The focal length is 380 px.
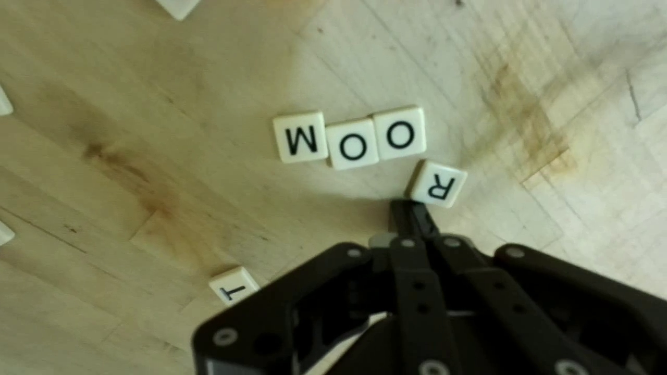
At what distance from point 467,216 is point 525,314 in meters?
0.089

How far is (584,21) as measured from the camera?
133 mm

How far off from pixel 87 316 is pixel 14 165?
0.085m

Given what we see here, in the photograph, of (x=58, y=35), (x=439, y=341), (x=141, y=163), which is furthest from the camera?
(x=141, y=163)

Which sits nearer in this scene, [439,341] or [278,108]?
[439,341]

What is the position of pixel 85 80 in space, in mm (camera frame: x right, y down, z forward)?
(-88, -38, 135)

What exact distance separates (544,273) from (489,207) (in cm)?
6.4

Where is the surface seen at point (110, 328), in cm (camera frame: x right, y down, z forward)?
(-11.6, 7.2, 19.7)

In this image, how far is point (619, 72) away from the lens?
5.64 inches

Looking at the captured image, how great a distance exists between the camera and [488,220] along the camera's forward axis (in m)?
0.175

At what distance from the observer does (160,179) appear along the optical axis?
156 mm

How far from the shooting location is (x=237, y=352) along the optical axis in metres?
0.082

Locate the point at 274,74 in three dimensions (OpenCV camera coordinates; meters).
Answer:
(-0.022, -0.041, 0.137)

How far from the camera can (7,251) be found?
170 millimetres

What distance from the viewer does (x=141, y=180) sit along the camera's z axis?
156 mm

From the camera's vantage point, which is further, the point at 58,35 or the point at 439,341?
the point at 58,35

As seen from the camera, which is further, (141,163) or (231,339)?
(141,163)

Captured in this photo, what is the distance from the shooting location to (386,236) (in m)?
0.154

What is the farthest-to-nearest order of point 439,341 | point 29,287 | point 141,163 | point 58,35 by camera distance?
point 29,287 → point 141,163 → point 58,35 → point 439,341

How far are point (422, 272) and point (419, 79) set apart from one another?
7.4 cm

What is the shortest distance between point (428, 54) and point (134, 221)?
0.452ft

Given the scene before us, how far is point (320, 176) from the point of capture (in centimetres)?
15.9
